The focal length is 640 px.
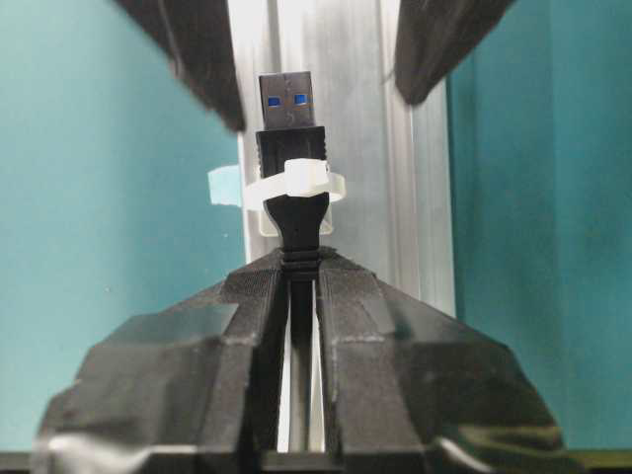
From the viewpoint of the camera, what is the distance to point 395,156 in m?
0.19

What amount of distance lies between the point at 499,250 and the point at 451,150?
0.122 feet

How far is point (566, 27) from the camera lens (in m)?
0.21

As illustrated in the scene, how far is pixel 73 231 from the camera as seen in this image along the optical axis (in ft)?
0.69

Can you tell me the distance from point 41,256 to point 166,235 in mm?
41

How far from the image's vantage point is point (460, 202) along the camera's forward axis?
21.4 centimetres

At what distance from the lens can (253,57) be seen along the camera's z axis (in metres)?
0.19

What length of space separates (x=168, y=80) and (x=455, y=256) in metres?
0.11

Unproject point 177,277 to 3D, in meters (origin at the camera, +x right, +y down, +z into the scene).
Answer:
(-0.045, 0.011, 0.213)

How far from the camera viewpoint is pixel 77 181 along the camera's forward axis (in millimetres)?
208

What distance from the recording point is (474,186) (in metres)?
0.21

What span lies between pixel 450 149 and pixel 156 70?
99 mm

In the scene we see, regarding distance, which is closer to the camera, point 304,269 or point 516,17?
point 304,269

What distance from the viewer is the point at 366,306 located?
0.10m

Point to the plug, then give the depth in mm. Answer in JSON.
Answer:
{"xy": [287, 107], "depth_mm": 147}

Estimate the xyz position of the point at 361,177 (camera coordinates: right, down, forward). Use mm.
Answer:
(15, -20, 189)

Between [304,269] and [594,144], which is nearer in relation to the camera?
[304,269]
